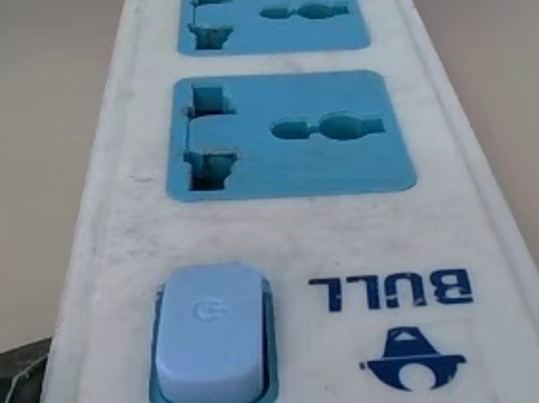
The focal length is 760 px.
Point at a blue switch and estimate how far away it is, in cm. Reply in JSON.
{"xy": [213, 306], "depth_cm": 7.5}
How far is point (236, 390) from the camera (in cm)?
7.0
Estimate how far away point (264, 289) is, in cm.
8.0
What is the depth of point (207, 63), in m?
0.124
